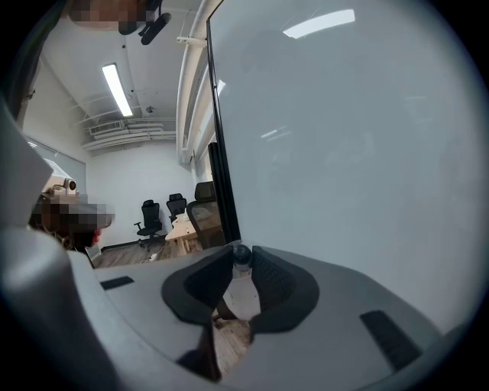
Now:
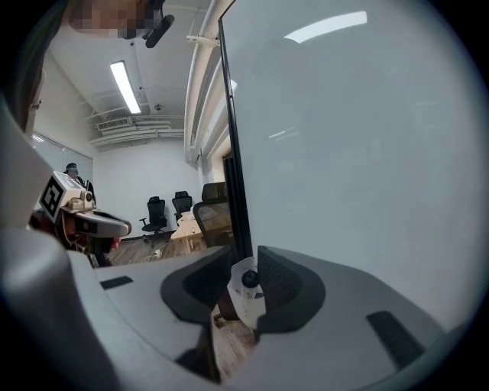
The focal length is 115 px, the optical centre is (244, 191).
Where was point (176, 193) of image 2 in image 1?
[171, 196]
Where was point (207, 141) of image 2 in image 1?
[199, 142]
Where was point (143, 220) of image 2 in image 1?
[138, 224]
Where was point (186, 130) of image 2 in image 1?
[178, 132]
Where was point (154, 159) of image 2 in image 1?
[147, 163]
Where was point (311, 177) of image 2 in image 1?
[285, 147]
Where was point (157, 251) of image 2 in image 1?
[152, 255]
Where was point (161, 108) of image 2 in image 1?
[153, 110]
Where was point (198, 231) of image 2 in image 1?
[192, 231]
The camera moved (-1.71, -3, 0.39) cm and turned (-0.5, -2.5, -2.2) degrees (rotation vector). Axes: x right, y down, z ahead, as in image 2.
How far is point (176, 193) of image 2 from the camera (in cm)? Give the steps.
Match in image 1: (171, 196)
Lens distortion: too large to triangulate
Estimated depth ≈ 268.0 cm
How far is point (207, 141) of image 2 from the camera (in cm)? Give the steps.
Match in image 1: (199, 142)
Lens distortion: small
With the camera's turn undone = (199, 142) rotated by (0.5, 2.5, 2.2) degrees = (206, 140)
Disparity in x = 206 − 207 = -1 px, too small to triangulate
Estimated depth ≈ 196.3 cm
